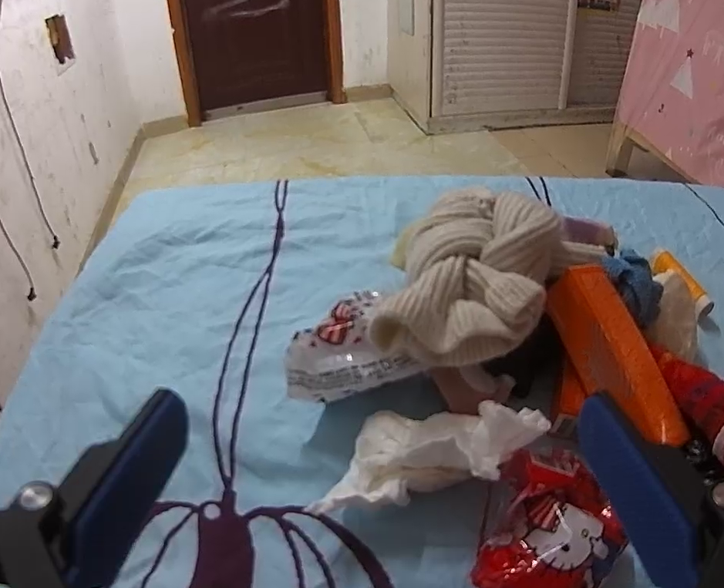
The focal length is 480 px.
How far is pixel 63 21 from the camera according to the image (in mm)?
1281

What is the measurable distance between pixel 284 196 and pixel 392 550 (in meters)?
0.270

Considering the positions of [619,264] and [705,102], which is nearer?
[619,264]

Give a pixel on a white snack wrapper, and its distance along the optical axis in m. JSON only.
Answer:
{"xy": [344, 352], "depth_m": 0.195}

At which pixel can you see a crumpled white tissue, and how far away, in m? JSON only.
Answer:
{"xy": [429, 452], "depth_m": 0.162}

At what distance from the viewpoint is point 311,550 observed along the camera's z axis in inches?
6.48

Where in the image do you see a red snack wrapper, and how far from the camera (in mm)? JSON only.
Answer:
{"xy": [544, 540], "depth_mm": 135}

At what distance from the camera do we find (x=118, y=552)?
7.0 cm

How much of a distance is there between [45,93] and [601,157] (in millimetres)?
2299

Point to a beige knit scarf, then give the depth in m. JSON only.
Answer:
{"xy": [475, 275], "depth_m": 0.189}

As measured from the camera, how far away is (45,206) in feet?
3.884

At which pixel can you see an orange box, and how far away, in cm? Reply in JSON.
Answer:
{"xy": [607, 352], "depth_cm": 17.2}

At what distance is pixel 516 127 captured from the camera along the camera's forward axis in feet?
7.286

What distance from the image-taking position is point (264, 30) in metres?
2.209

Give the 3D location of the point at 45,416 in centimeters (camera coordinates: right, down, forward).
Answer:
(-17.0, 6.8, 20.8)

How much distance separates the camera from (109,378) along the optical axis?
0.228 metres

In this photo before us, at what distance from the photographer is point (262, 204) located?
34.9cm

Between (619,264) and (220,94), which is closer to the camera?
(619,264)

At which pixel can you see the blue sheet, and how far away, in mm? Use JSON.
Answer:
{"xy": [191, 275], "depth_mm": 293}

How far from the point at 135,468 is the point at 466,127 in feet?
7.620

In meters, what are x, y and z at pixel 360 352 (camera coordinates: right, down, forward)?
(-0.001, 0.024, 0.195)

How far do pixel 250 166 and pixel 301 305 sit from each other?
188.1 centimetres
